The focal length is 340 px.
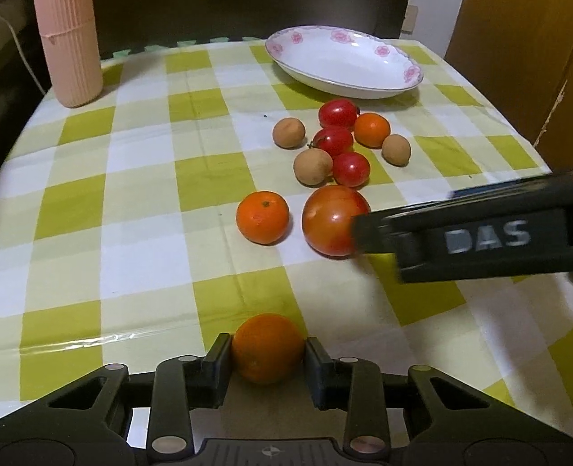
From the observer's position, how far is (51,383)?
0.444 feet

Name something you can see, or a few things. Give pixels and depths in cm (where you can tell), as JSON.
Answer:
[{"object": "big tomato", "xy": [332, 220], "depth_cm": 19.2}, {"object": "white flowered plate", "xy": [343, 65], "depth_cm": 38.4}, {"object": "tall pink ribbed cylinder", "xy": [67, 36], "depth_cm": 23.2}, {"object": "orange", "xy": [268, 349], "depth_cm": 13.4}, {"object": "green-checked tablecloth", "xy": [136, 252], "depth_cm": 19.7}, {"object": "wooden panel", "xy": [541, 45]}]

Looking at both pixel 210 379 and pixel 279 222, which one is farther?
pixel 279 222

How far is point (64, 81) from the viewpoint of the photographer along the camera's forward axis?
10.52 inches

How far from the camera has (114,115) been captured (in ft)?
0.956

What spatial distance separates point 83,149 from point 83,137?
22mm

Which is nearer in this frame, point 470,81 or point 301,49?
point 301,49

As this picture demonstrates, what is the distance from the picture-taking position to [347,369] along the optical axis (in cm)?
10.4

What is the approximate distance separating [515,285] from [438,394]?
0.188m

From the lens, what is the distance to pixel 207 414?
0.143 m

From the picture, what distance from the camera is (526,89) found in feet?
2.122

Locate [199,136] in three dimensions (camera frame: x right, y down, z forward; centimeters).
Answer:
(-7.4, -8.5, 27.7)

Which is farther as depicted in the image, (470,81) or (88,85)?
(470,81)

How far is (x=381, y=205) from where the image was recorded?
0.250 meters

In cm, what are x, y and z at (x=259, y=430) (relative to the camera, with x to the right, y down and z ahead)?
(-1.2, 9.4, 14.1)

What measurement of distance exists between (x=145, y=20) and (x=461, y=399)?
51.3cm

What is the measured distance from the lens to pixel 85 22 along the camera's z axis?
23.9 cm

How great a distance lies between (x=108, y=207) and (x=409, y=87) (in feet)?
0.994
